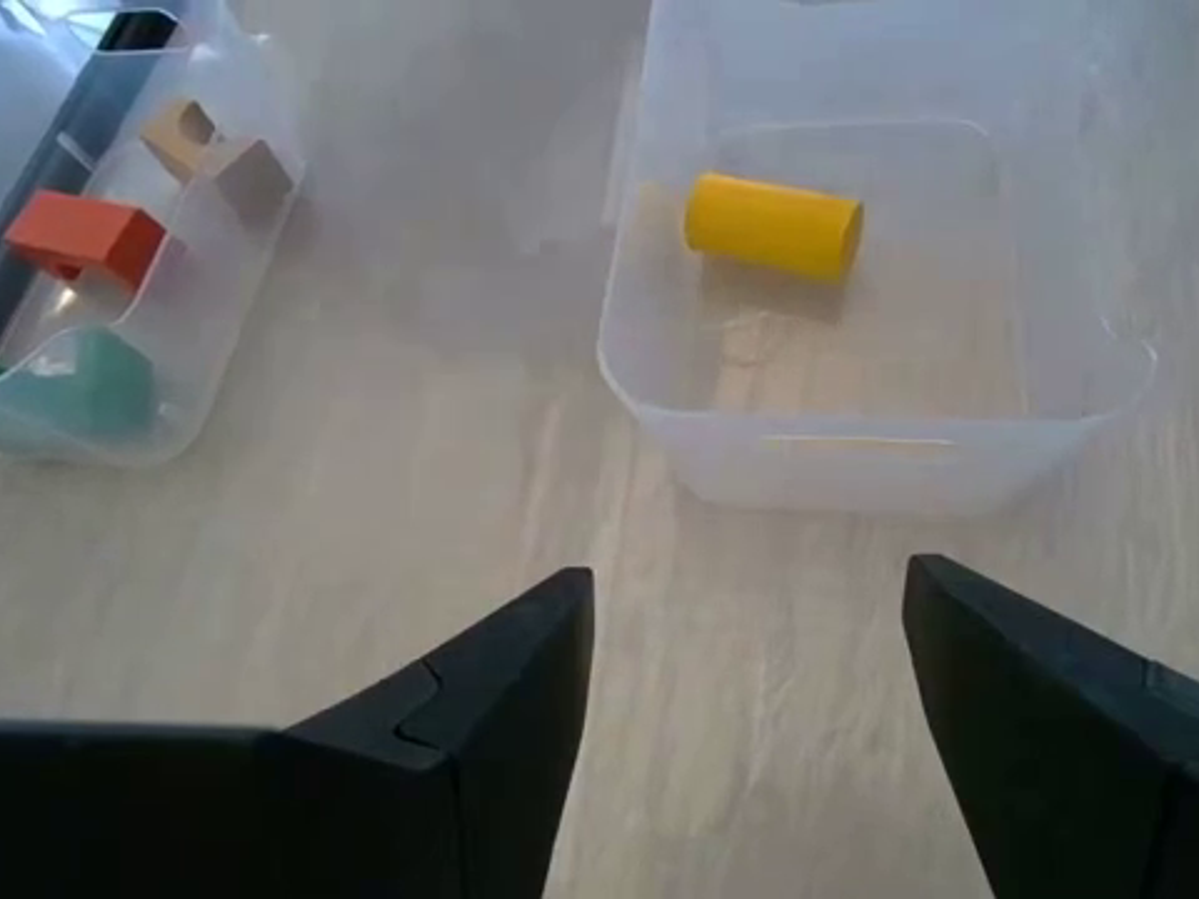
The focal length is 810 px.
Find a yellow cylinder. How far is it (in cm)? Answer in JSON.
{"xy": [773, 221], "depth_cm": 29.1}
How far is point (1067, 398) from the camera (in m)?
0.275
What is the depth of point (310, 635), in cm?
28.5
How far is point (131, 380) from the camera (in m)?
0.300
